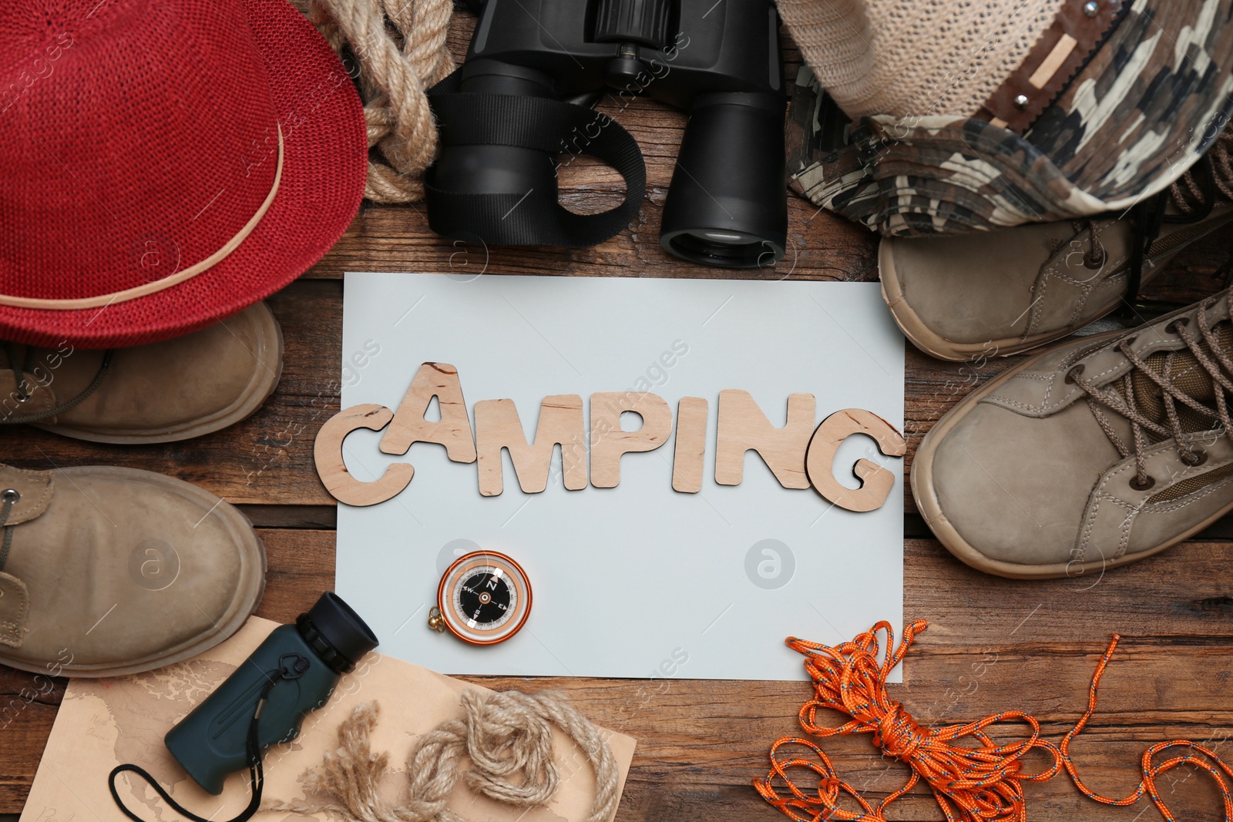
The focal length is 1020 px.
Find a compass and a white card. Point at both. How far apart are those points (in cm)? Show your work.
Compass: pixel (482, 599), depth ≈ 52.9 cm
White card: pixel (633, 530), depth ≈ 54.1 cm
Difference across the image ≈ 8.5 cm
Depth difference = 54.1 − 52.9 = 1.2 cm
Straight-line distance = √(difference across the image² + depth difference²) = √(8.5² + 1.2²) = 8.6 cm
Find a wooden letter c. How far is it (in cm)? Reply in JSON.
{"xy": [338, 466], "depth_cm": 53.5}
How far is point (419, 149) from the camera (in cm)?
51.9
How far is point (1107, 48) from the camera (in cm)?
42.9
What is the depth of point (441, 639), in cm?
53.1
